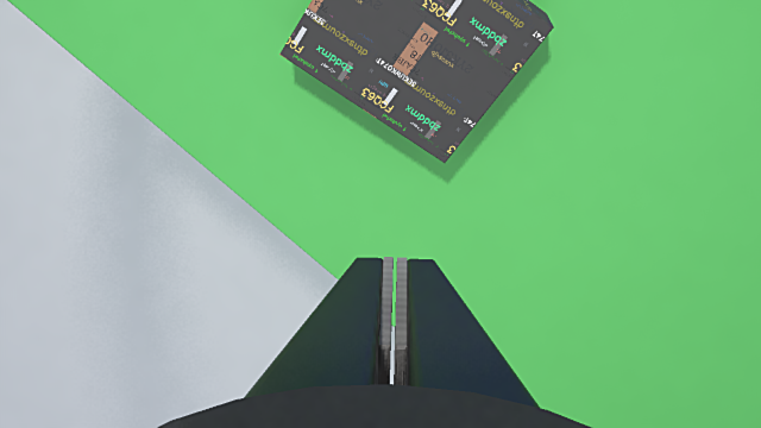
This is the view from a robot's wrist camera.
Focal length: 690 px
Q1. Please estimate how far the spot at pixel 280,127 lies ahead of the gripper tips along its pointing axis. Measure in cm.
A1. It's 24 cm.

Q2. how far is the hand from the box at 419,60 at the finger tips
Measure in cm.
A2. I'd put it at 21 cm.

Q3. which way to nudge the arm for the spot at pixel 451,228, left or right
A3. I'm going with right.

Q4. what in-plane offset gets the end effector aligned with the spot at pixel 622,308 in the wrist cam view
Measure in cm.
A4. 14 cm to the right and 18 cm down, then it's aligned.

